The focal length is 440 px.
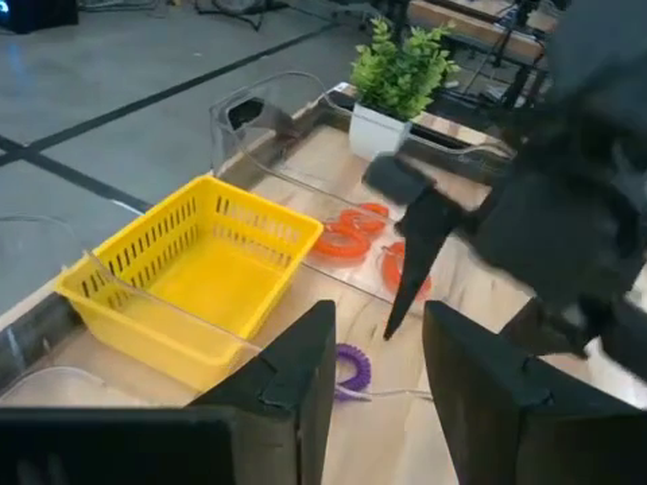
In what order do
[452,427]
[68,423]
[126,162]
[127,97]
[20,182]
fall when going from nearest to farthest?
[68,423] < [452,427] < [20,182] < [126,162] < [127,97]

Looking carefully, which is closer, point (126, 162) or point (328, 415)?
point (328, 415)

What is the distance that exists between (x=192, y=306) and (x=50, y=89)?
8.883ft

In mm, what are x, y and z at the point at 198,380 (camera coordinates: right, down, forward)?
(-76, 85, 270)

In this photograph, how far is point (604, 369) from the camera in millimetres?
371

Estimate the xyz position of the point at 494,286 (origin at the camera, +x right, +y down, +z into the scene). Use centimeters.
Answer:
(17.2, 4.4, 43.1)

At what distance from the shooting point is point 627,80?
14.4 cm

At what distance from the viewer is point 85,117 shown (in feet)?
7.593

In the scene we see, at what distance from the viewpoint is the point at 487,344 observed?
0.079 metres

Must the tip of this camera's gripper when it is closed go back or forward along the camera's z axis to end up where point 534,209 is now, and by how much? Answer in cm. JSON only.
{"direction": "forward", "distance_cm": 6.7}

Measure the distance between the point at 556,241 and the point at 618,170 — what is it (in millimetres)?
39

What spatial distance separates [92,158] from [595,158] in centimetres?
223.7

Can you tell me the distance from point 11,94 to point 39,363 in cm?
266.7

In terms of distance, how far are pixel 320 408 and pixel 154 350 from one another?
0.214 meters

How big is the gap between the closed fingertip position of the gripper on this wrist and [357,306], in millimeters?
269

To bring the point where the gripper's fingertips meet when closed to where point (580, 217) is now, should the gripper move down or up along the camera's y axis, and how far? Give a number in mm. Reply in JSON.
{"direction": "up", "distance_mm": 30}

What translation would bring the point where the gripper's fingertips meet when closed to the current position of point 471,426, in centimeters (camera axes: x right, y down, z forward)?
(1.1, 1.3, -3.3)

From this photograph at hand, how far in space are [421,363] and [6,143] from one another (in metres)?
2.305

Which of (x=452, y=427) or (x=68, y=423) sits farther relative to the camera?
(x=452, y=427)

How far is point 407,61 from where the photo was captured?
501 millimetres

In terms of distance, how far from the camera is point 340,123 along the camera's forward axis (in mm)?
636

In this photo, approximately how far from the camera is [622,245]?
17.6 centimetres

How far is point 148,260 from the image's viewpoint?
334mm

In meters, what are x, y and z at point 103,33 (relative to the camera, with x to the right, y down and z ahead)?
(-1.636, -1.560, 3.310)

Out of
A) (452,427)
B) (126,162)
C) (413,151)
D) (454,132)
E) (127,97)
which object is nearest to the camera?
(452,427)

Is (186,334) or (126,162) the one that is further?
(126,162)

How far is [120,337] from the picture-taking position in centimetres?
27.3
